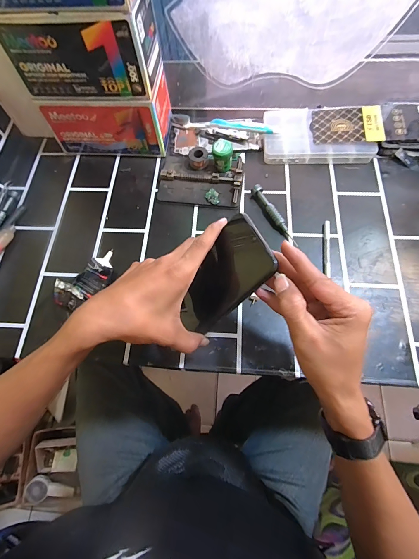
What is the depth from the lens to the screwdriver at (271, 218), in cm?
42.9
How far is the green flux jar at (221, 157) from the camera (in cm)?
44.9
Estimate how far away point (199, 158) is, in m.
0.450
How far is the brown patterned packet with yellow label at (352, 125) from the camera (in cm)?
46.0
